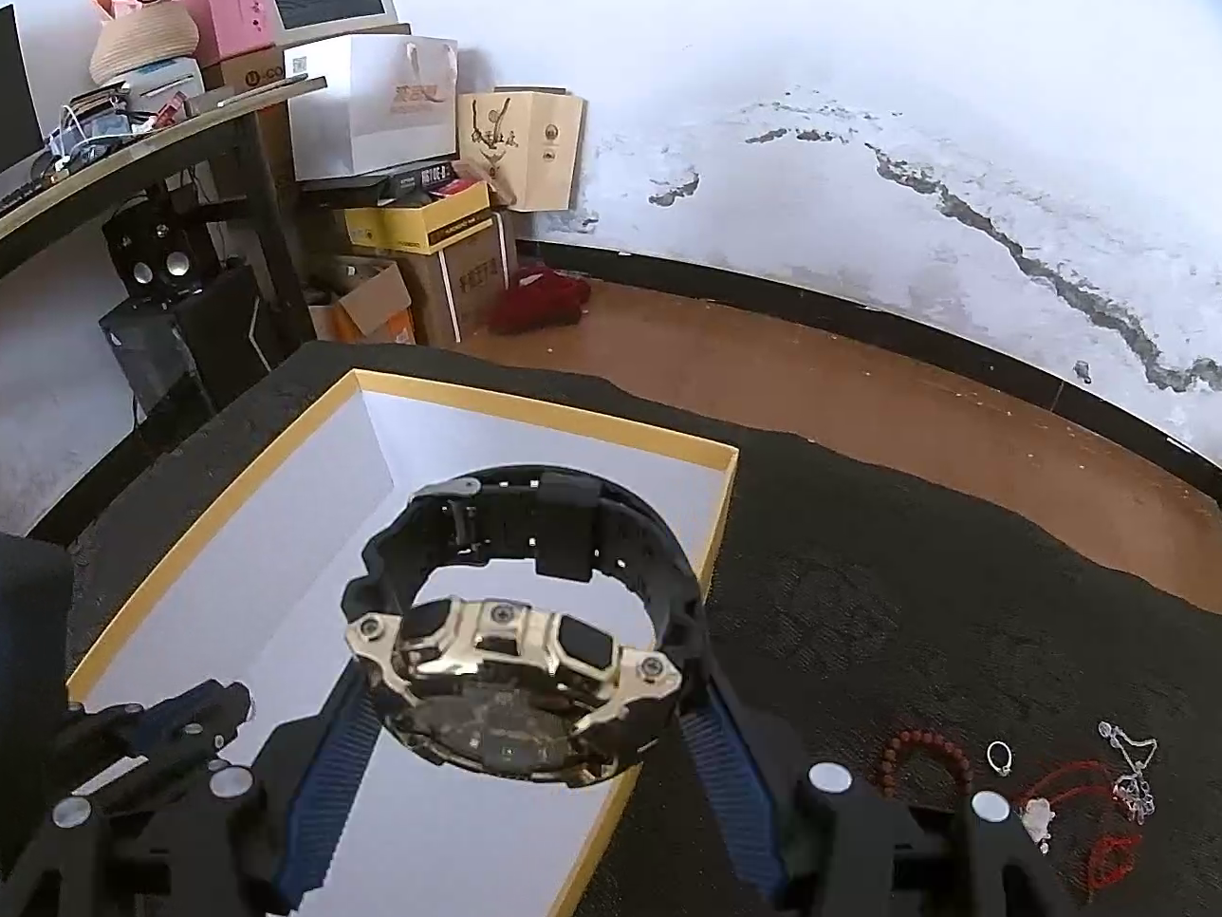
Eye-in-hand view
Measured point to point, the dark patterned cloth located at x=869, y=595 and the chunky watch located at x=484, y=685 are 0.329 metres apart.
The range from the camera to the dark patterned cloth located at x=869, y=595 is 0.328 metres.
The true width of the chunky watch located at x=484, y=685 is 0.067 metres.
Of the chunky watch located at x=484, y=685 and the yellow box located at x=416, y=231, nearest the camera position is the chunky watch.
